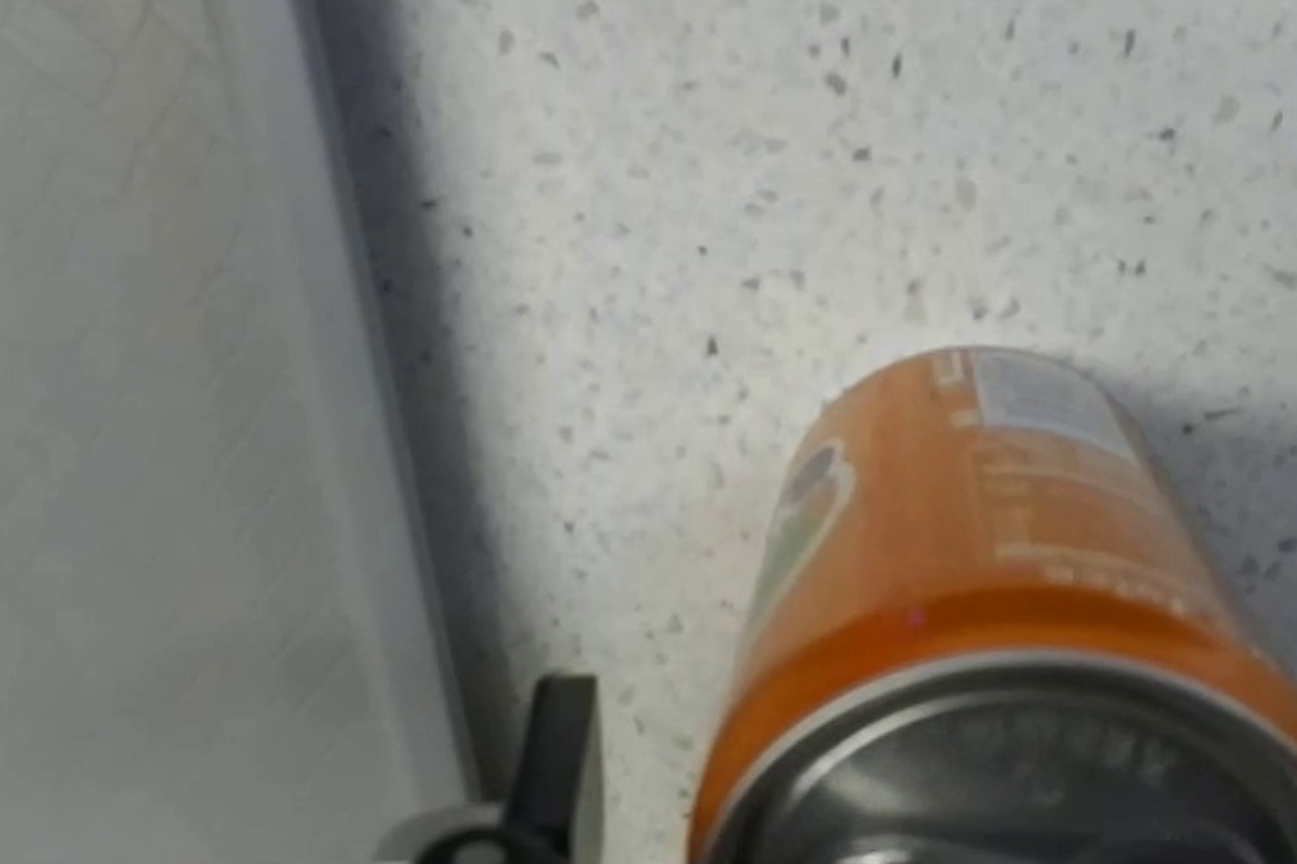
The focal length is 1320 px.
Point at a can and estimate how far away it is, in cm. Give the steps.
Pixel: (1029, 808)
Edge pixels: (732, 690), (1288, 677)
Size in the image = √((1288 - 732)² + (690 - 677)²) = 556 px
True size ≈ 4.6 cm
Distance from the camera = focal length × true size / size in the image = 1320 × 4.6 / 556 = 10.9 cm
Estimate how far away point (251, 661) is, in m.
0.223
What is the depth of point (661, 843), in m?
0.229
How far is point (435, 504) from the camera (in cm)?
21.1
